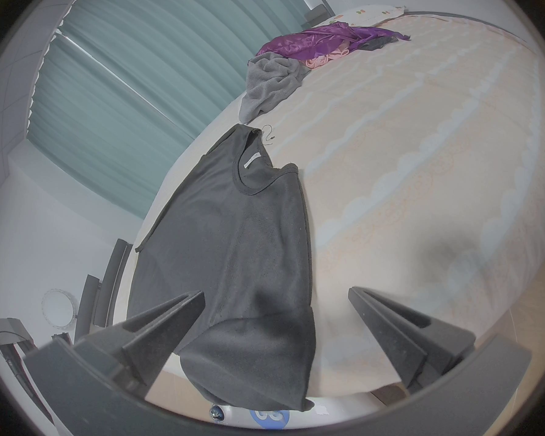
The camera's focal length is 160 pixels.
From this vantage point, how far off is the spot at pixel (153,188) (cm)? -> 187.5cm
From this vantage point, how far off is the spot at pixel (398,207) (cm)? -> 9.0cm
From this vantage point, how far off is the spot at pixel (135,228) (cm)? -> 203.0cm
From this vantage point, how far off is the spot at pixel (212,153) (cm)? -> 38.6cm
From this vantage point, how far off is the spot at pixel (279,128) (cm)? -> 25.0cm
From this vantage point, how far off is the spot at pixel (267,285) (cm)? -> 11.8cm
